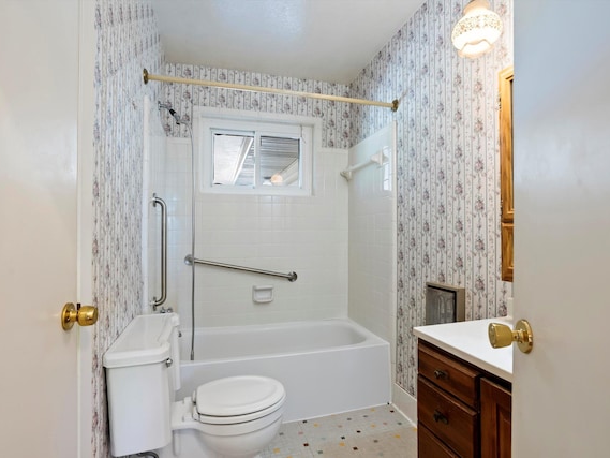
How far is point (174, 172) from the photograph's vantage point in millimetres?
2782

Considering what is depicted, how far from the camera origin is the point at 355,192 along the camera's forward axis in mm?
3015

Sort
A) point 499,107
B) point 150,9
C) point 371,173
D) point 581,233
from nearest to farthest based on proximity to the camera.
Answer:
point 581,233 < point 499,107 < point 150,9 < point 371,173

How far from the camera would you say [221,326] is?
2.87 meters

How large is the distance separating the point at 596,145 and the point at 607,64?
0.12m

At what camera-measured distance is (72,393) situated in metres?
0.88

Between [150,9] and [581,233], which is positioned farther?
[150,9]

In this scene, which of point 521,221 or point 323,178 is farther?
point 323,178

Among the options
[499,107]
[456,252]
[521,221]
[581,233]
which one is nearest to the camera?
[581,233]

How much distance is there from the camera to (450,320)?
67.6 inches

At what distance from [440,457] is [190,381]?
1517mm

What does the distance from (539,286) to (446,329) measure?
0.76 metres

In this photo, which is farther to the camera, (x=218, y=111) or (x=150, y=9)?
(x=218, y=111)

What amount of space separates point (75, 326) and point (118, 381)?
47 cm

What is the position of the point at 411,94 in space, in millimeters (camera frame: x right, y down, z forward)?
(705, -888, 2182)

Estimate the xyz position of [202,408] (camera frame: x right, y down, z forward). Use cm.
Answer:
(-47, 82, 153)

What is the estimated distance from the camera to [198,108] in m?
2.82

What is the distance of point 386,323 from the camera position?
2.44 meters

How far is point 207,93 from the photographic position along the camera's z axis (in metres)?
2.85

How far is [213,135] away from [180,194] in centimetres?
62

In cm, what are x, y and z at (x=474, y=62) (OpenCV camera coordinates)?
(84, -82, 162)

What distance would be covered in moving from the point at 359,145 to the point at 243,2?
139cm

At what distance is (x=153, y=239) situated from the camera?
7.25 feet
